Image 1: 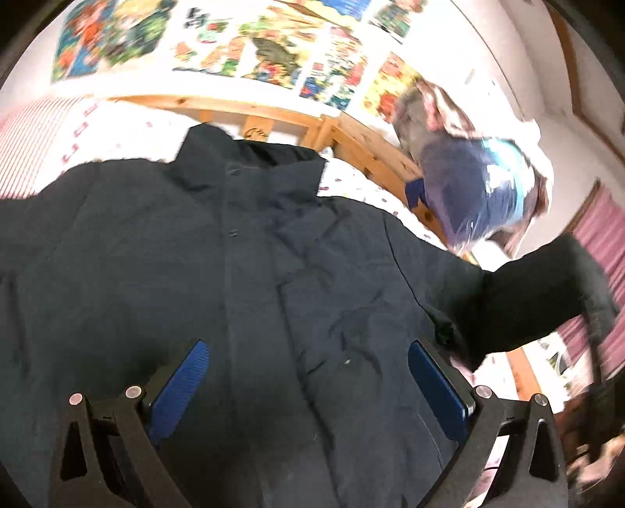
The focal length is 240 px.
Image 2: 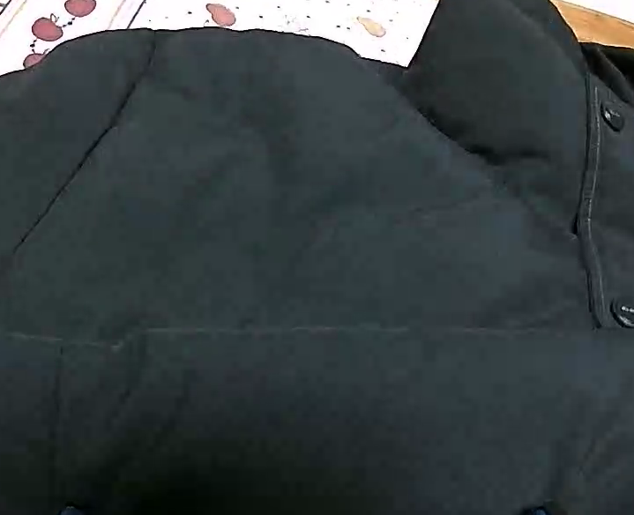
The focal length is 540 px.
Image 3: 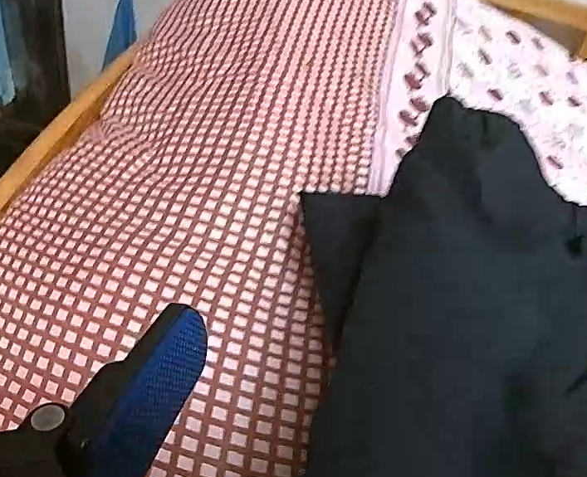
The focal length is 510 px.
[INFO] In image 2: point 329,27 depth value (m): 0.301
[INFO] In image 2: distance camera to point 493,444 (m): 0.121
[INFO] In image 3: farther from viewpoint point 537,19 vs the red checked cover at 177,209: point 537,19
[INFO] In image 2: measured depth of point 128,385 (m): 0.119
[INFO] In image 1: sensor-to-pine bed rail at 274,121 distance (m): 0.816
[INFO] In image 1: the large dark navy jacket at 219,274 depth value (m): 0.232
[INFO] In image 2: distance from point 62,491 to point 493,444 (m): 0.104
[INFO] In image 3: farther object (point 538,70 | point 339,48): point 538,70
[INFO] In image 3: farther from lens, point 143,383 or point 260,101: point 260,101
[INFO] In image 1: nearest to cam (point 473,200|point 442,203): point 473,200
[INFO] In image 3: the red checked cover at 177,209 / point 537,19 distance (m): 0.968
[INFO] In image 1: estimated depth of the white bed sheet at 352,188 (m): 0.489
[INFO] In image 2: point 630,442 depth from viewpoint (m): 0.128
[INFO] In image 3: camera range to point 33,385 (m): 0.207
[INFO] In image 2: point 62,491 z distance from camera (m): 0.107
